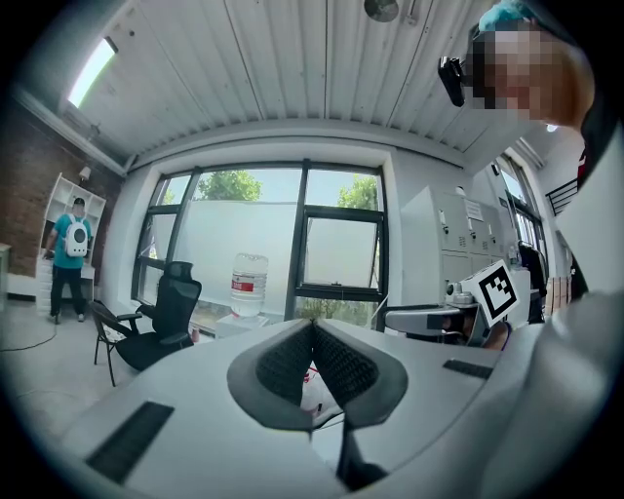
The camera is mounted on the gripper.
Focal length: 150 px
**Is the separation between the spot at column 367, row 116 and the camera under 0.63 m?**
No.

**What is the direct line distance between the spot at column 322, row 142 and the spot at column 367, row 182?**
0.77 m.

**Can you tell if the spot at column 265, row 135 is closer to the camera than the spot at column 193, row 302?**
No.

